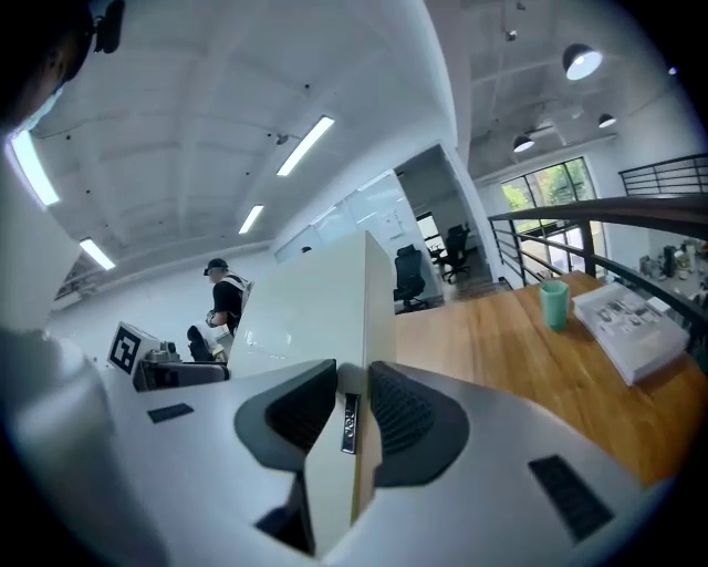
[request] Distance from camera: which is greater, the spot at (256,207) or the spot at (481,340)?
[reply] The spot at (256,207)
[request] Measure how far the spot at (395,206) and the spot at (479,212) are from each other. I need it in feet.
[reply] Around 4.4 ft
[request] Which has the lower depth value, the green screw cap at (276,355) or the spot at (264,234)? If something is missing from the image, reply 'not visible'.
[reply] not visible
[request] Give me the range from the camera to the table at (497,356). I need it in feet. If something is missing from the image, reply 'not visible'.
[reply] Around 1.0 ft
